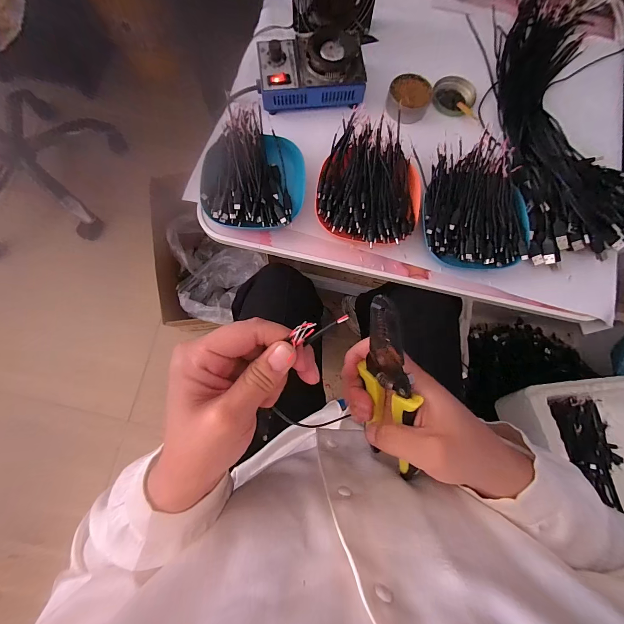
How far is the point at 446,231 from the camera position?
0.409 metres

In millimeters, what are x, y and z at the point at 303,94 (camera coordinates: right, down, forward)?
(-12, -311, 449)

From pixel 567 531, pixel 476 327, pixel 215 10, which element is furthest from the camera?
pixel 215 10

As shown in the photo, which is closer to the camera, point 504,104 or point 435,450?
point 435,450

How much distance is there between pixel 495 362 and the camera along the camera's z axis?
75.6cm

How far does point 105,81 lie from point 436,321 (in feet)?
4.569

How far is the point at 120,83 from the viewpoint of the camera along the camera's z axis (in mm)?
1139

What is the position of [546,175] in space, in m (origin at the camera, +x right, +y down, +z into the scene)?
(0.325, -0.190, 0.437)

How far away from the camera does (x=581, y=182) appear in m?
0.424

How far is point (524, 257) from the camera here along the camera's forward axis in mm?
405

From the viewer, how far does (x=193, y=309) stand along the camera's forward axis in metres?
0.692

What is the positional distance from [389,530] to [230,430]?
144 mm

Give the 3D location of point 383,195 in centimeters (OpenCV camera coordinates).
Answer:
(9.6, -15.7, 42.4)

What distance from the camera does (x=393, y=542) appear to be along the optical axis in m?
0.216

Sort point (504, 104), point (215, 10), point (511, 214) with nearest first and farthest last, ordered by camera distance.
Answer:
1. point (511, 214)
2. point (504, 104)
3. point (215, 10)

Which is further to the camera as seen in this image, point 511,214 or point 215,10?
point 215,10

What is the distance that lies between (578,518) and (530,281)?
29.7cm

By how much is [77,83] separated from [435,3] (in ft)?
3.925

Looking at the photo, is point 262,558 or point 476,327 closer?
point 262,558

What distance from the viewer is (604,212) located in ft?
1.344

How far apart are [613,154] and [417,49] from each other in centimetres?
35.2

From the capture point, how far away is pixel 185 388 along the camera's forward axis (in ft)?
0.582

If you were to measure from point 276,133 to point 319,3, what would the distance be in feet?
0.708
